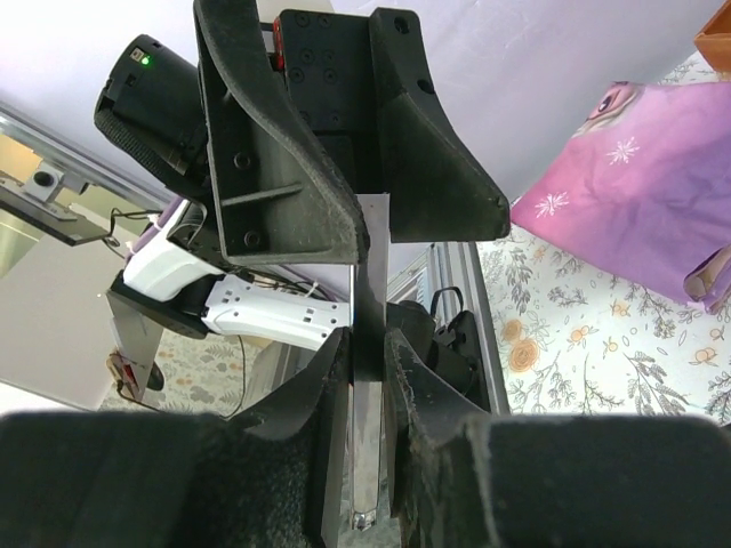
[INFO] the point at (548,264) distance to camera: 528 mm.
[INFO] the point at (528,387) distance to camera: 463 mm.
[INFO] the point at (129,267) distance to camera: 448 mm.
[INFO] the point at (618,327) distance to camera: 412 mm.
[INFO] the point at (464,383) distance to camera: 510 mm.
